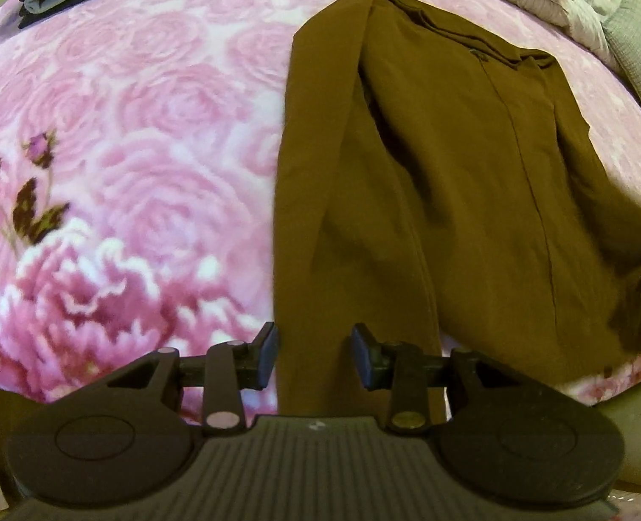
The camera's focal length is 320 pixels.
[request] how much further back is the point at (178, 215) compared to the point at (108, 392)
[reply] 13.5 cm
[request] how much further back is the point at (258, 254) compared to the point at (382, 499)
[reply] 15.9 cm
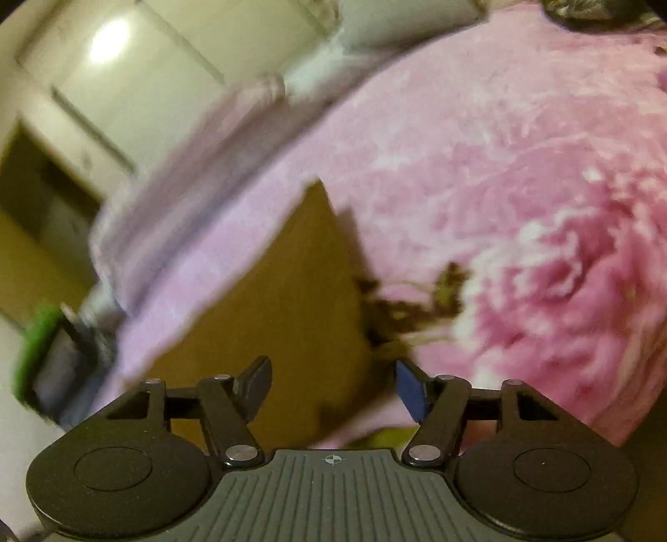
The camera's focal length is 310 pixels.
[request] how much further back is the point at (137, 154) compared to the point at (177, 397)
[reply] 154.2 cm
